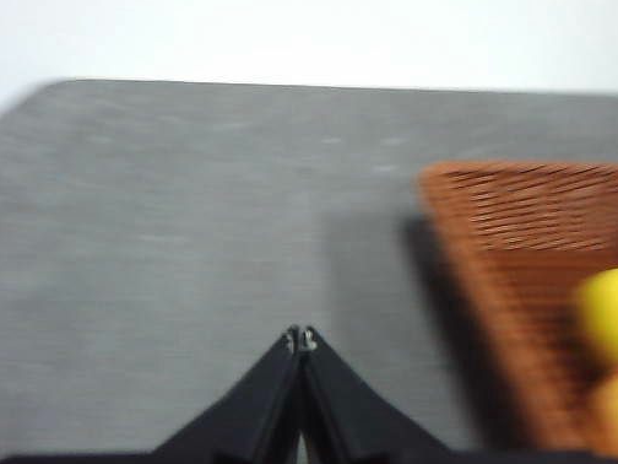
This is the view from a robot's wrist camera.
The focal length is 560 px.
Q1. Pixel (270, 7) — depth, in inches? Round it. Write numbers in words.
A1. Twenty-seven inches

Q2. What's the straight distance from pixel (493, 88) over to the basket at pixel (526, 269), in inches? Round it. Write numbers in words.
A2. Eighteen inches

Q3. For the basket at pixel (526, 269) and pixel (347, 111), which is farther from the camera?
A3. Pixel (347, 111)

